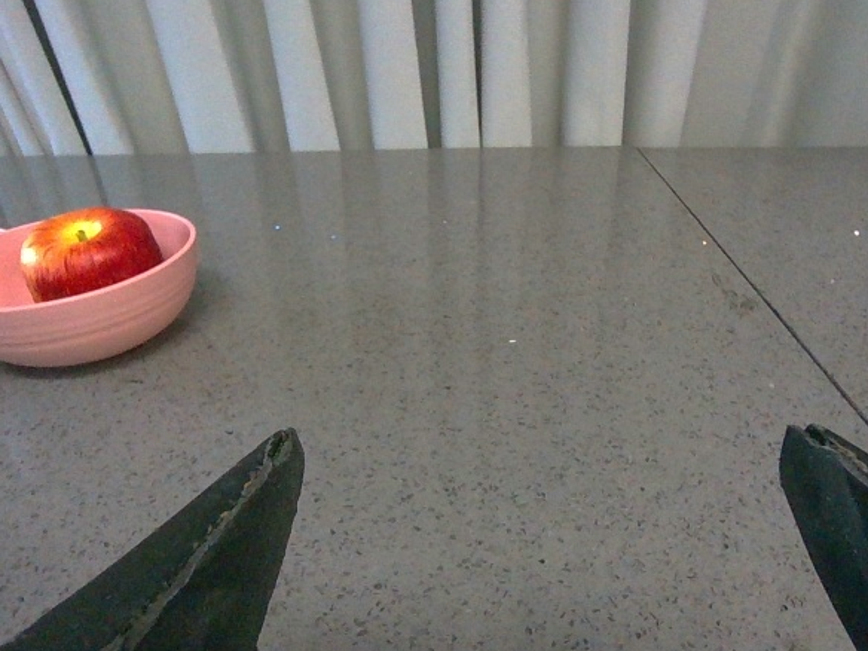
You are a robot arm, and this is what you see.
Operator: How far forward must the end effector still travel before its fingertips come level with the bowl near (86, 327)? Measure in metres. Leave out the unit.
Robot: 0.164
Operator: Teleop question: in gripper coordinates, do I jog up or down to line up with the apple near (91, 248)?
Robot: down
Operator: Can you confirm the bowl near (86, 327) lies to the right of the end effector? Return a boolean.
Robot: False
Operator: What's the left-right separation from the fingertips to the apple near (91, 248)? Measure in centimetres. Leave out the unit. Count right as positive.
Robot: -21.5
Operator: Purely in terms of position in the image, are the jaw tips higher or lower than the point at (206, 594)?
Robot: Higher
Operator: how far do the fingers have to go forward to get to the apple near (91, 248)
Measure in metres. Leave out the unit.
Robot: 0.211
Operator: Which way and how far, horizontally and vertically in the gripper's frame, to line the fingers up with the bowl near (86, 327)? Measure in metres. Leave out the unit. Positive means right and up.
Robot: [-0.196, -0.080]
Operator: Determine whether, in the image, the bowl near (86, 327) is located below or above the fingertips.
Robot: Above
